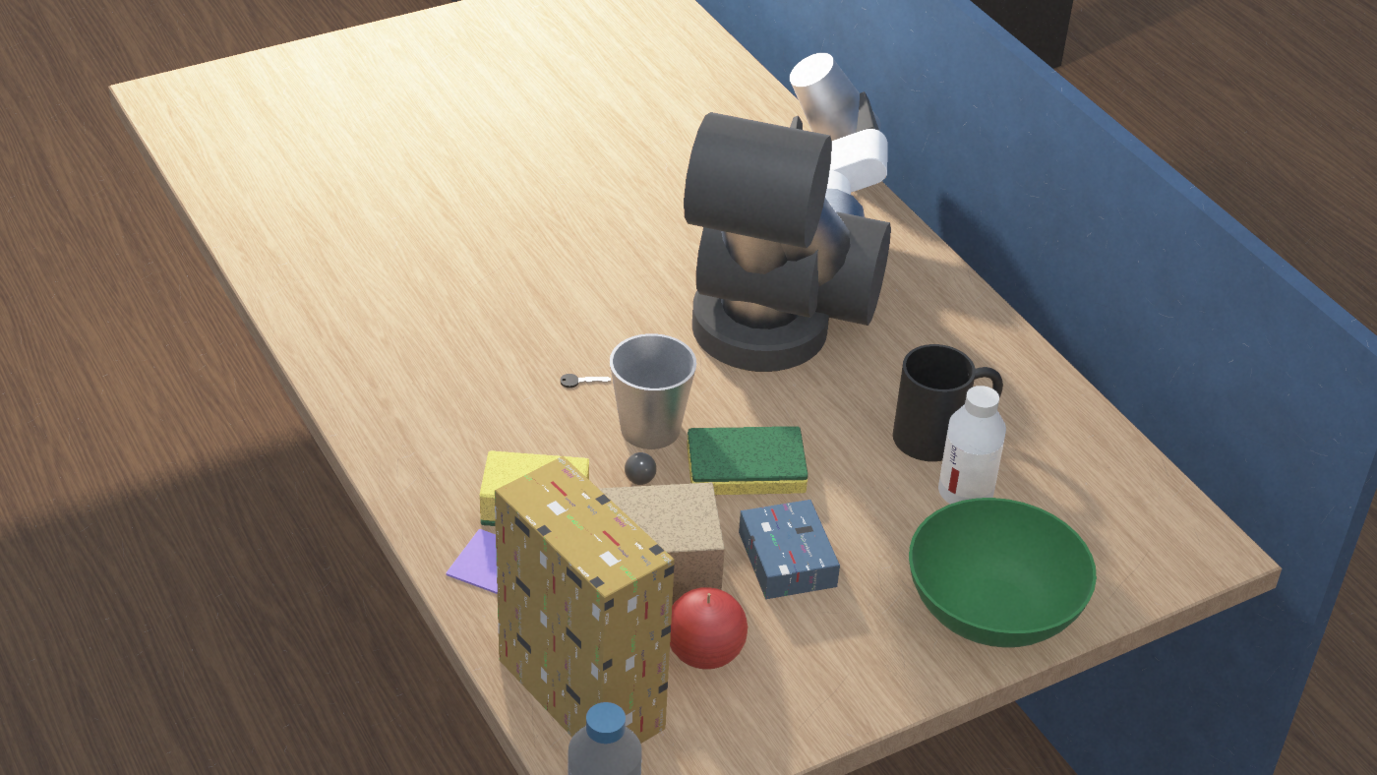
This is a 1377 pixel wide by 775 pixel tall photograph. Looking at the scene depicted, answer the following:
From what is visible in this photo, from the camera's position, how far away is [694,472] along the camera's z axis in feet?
6.393

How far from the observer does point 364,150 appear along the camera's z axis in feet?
7.735

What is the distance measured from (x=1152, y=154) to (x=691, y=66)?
26.76 inches

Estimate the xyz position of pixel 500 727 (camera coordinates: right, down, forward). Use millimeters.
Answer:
(-158, 286, 1747)

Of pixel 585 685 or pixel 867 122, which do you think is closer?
pixel 585 685

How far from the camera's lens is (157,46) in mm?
3602

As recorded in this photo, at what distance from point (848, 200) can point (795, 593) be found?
1.555 feet

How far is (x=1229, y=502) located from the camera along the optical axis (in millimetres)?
2065

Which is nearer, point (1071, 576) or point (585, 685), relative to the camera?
point (585, 685)

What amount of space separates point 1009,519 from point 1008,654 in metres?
0.133

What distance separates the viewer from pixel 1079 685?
2426mm

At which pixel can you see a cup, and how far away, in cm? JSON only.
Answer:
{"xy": [651, 387], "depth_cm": 203.1}

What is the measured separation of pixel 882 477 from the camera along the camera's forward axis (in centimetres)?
198.9

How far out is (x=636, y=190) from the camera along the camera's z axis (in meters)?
2.323

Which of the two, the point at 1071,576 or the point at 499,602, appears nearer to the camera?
the point at 499,602

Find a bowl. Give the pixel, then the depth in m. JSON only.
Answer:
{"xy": [1001, 571], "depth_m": 1.894}

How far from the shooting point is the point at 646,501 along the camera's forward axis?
6.049 ft

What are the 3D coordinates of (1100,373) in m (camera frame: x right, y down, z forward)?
(0.435, -0.015, 2.198)

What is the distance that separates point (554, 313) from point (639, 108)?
1.289 feet
